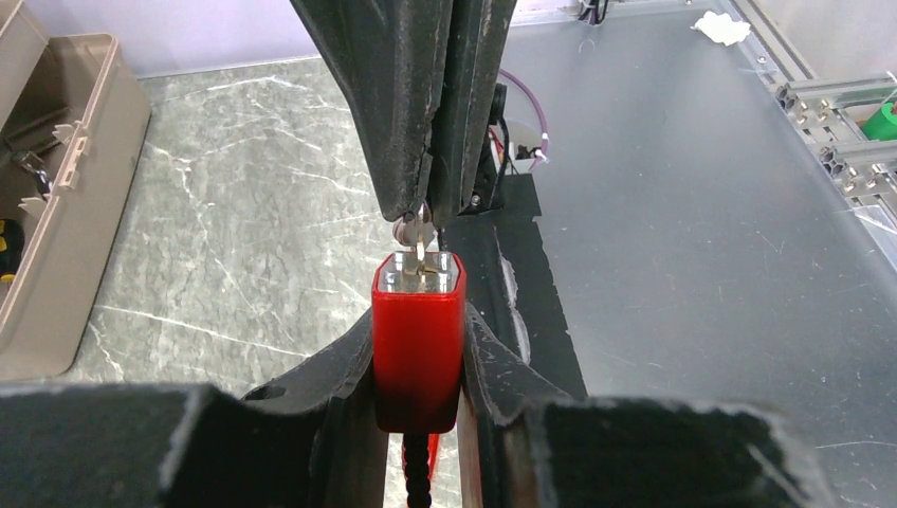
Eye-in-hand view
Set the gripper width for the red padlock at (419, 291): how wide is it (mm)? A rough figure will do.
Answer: 17 mm
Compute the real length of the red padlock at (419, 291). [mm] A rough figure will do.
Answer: 33 mm
